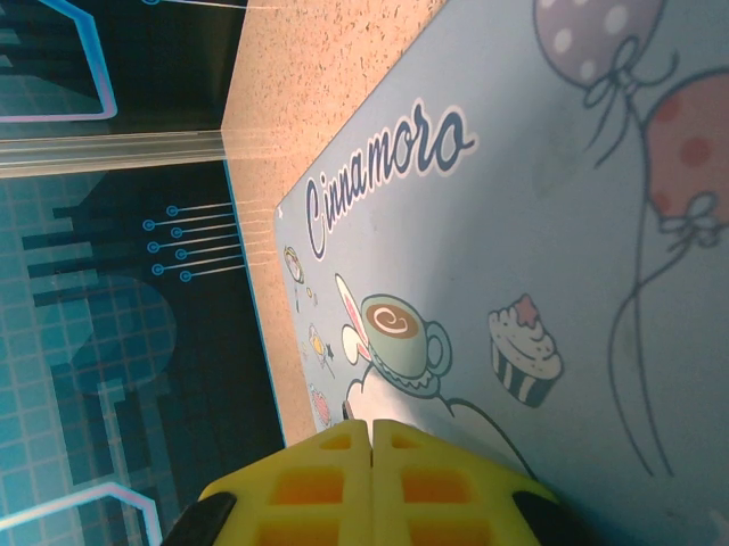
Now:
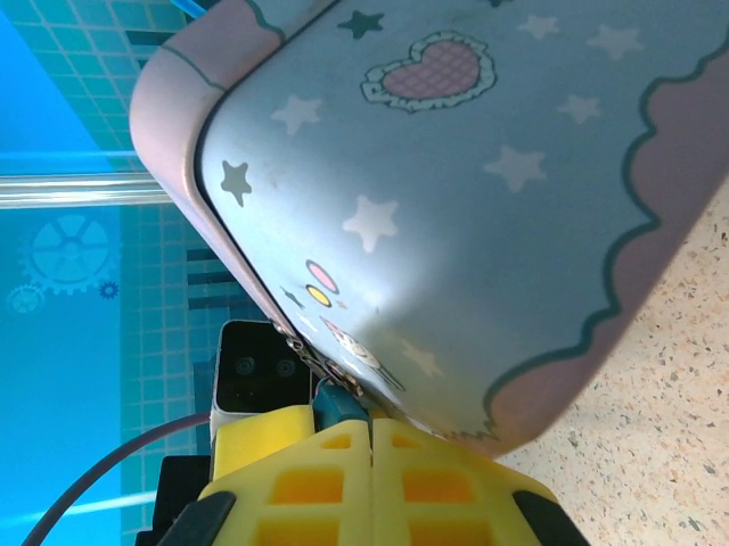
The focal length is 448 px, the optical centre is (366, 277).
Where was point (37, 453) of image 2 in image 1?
out of view
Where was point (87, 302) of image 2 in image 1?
out of view
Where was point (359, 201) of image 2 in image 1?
moved
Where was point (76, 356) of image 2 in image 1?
out of view
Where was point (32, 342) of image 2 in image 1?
out of view
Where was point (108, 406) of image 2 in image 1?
out of view
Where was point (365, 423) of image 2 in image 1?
on the gripper
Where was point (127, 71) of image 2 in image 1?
out of view
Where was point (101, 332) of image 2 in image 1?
out of view
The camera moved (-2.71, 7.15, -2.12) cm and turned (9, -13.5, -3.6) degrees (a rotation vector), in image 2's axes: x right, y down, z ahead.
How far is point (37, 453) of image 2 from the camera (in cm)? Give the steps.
Same point in image 1: out of view, so can't triangulate
Depth ≈ 65.3 cm
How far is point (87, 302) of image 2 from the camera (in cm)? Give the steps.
Same point in image 1: out of view, so can't triangulate
Depth ≈ 71.8 cm
